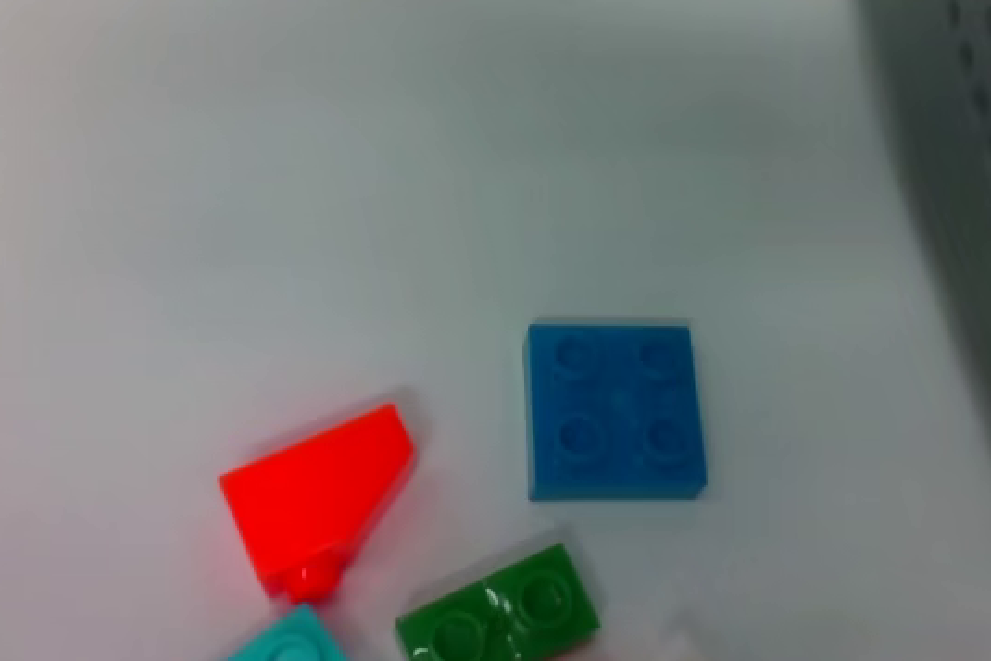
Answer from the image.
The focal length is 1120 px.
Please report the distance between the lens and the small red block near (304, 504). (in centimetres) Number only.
18.1

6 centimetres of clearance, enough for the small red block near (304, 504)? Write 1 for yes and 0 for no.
1

